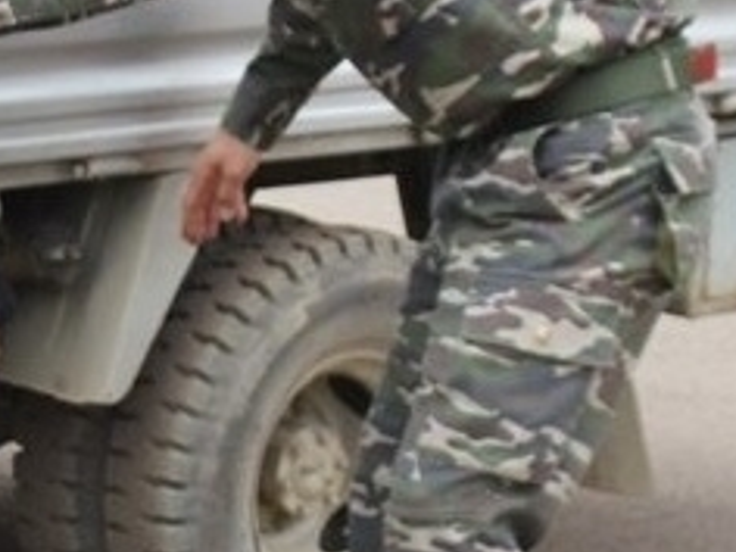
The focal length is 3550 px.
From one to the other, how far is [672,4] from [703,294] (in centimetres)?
137

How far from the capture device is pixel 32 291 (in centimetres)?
527

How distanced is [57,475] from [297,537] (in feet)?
1.42

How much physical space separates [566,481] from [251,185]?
3.63ft

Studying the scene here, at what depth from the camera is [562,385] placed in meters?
4.42

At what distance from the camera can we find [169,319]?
5349 mm

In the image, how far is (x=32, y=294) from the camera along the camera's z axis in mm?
5267

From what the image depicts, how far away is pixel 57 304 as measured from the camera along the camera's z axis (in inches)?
206

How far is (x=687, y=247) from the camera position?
14.7ft

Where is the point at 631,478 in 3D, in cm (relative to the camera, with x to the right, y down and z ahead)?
(43, 33, 590)

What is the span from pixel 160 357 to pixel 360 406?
48cm

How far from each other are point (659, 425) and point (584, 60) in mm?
3379

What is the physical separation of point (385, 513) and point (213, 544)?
3.01ft

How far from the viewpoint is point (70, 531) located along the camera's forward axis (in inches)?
212

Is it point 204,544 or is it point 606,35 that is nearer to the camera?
point 606,35

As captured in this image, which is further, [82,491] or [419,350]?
[82,491]

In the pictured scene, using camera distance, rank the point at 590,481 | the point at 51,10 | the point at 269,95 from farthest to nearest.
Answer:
the point at 590,481, the point at 269,95, the point at 51,10

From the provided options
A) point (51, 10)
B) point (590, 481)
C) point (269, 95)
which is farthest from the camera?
point (590, 481)

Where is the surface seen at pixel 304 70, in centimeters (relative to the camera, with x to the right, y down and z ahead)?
(-9, -28, 481)

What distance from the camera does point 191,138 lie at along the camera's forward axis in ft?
16.7

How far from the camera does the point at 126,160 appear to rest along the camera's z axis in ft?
16.5

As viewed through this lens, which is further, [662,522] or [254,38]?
[662,522]

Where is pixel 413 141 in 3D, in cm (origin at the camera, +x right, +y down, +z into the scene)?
(7, -21, 545)
